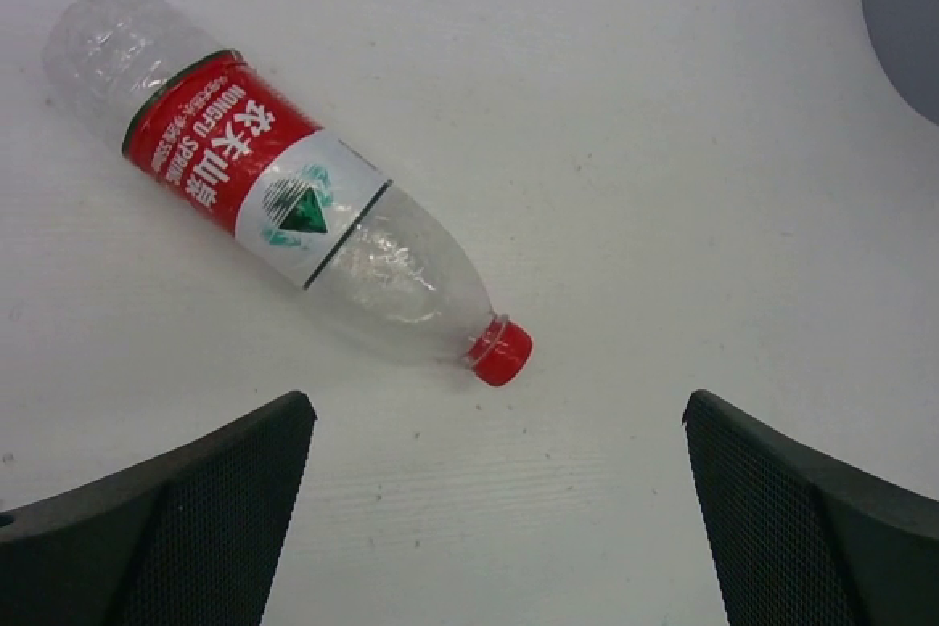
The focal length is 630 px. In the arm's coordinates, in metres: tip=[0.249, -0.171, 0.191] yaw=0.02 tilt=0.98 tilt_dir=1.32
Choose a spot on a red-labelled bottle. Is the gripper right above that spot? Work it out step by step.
Red-labelled bottle: at (274, 187)
Going straight down, the gripper lands at: (372, 413)
Offset right in the image ≈ -0.050 m
Offset up in the image ≈ 0.092 m
Image right, in the arm's axes = (cos(yaw), sin(yaw)) = (cos(0.02), sin(0.02)) = (1.000, 0.020)
Image up, in the arm's axes = (-sin(yaw), cos(yaw)) = (-0.020, 1.000)
Move = offset right · image right + offset up · image up = -0.050 · (1.000, 0.020) + 0.092 · (-0.020, 1.000) = (-0.052, 0.091) m
New position = tip + move = (0.249, -0.171) + (-0.052, 0.091) = (0.197, -0.080) m
Distance to move = √((-0.052)² + 0.091²) = 0.105 m
Lined up (within 0.02 m)? 0.105 ≥ 0.02, so no
